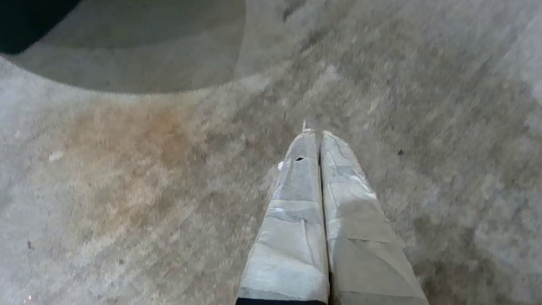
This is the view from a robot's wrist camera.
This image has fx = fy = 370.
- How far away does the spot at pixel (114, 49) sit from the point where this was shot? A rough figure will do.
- 0.82 m
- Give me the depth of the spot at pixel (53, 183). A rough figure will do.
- 0.70 m
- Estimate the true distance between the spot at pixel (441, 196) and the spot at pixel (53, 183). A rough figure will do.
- 0.75 m
